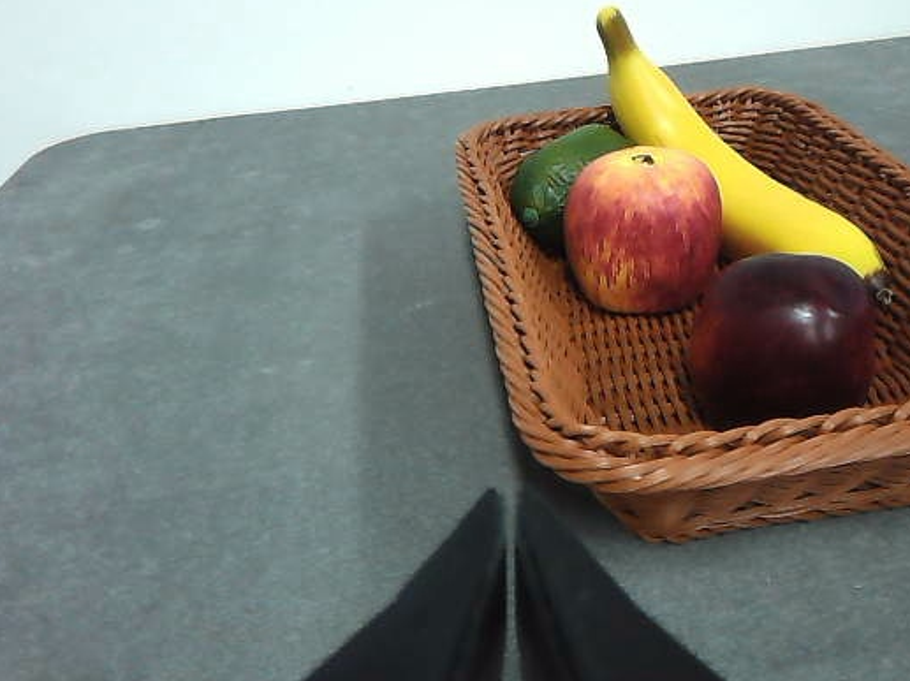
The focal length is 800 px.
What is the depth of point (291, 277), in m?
0.44
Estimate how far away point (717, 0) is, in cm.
70.6
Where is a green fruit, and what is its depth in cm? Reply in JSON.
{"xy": [560, 180], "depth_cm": 38.6}
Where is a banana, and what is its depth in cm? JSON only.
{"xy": [729, 180], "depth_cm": 37.5}
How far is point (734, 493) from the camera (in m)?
0.24
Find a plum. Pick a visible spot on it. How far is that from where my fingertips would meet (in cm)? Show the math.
Where the fingertips would meet: at (517, 511), depth: about 12.3 cm
Plum: at (785, 336), depth: about 26.0 cm
Forward = object depth - fingertip depth = 26.0 - 12.3 = 13.7 cm
Right of the fingertips: about 8.8 cm
Down from the fingertips: about -2.4 cm
Total distance = sqrt(forward^2 + right^2 + down^2) = sqrt(13.7^2 + 8.8^2 + (-2.4)^2) = 16.5 cm
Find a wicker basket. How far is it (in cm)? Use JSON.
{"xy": [763, 468], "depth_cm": 21.0}
